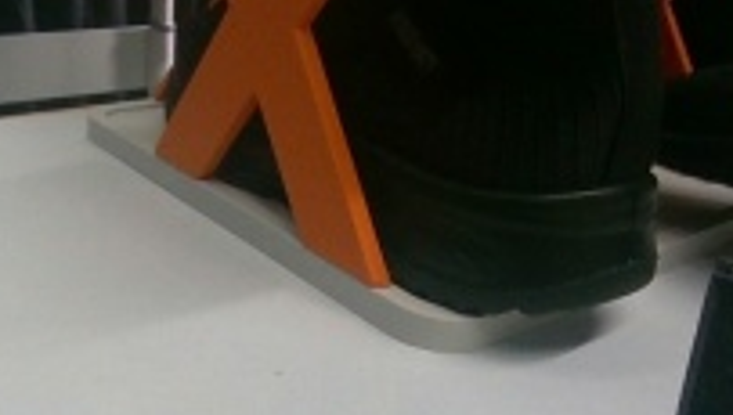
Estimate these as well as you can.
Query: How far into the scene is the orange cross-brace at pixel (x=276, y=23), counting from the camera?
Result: ~27.2cm
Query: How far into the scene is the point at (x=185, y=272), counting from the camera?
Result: ~27.8cm
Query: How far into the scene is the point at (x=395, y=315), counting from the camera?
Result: ~25.5cm
